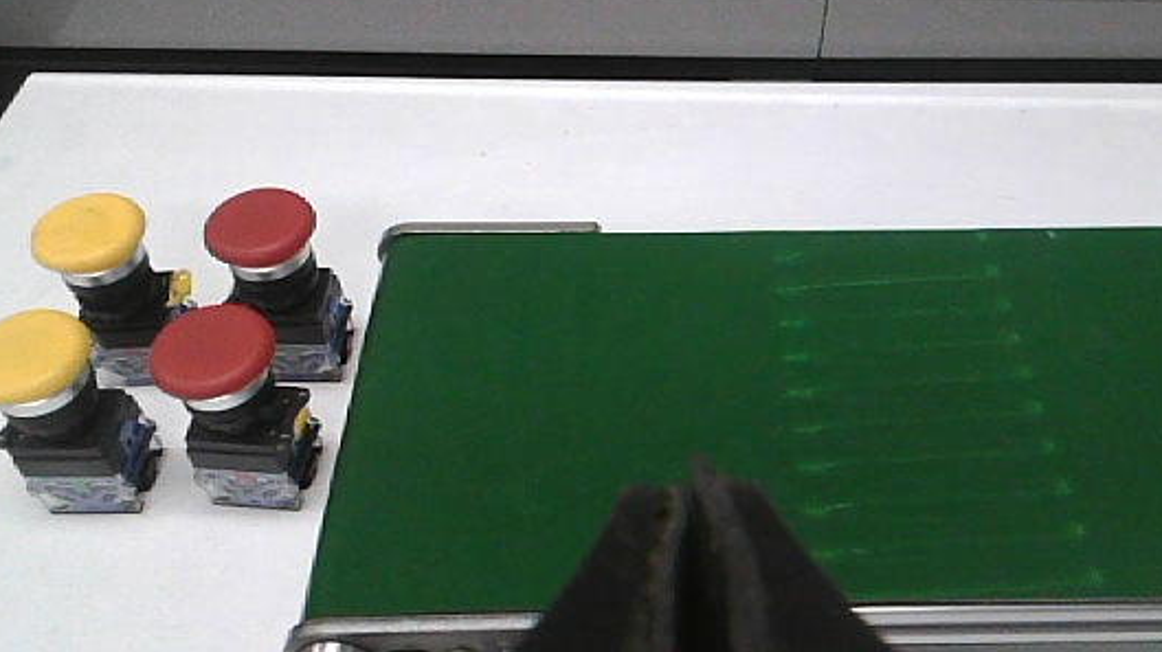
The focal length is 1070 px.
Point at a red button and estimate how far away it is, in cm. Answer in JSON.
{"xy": [264, 225], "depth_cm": 38.3}
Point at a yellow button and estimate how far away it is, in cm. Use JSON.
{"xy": [34, 354], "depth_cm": 34.1}
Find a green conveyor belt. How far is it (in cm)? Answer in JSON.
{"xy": [980, 416], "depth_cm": 33.9}
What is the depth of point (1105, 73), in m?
0.577
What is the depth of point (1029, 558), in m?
0.306
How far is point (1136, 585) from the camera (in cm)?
30.0
